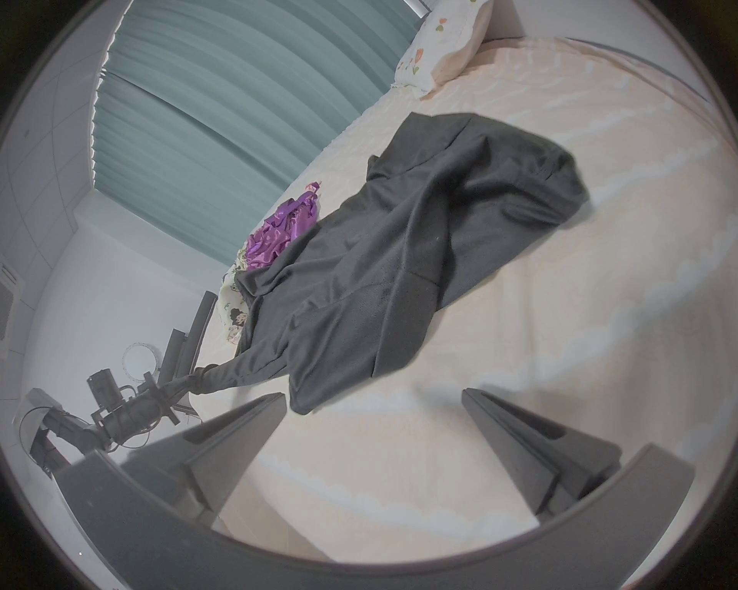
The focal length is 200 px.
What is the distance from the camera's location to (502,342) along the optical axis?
96 millimetres

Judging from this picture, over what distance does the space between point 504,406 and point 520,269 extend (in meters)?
0.083

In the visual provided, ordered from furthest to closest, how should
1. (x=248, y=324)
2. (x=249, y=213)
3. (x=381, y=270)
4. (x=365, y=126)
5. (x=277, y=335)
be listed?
(x=249, y=213), (x=365, y=126), (x=248, y=324), (x=277, y=335), (x=381, y=270)

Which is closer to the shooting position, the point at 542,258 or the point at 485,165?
the point at 542,258

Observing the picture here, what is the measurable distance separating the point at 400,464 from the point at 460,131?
32.0cm

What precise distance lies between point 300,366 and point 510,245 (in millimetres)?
205

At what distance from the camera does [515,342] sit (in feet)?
0.299

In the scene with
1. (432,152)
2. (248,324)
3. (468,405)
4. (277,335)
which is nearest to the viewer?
(468,405)

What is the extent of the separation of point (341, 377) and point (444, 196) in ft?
0.524

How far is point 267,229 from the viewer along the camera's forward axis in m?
0.508

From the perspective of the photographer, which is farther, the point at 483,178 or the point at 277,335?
the point at 277,335

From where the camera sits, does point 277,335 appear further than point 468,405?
Yes

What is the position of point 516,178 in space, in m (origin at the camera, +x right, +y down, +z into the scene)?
(0.109, -0.086, 0.112)

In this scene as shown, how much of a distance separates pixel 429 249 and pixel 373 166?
228 millimetres

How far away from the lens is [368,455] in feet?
0.382

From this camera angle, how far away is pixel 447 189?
12.8 cm

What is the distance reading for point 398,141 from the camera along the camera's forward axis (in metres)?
0.263

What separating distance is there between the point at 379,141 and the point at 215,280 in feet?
9.620

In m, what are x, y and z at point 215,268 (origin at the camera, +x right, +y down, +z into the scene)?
(-2.162, -0.382, 2.386)

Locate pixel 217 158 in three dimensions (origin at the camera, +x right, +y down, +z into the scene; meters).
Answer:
(-1.295, -1.179, 1.237)

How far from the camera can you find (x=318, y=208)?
0.428 m

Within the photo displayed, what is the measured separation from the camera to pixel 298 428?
174mm

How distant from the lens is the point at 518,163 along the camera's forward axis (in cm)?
11.4
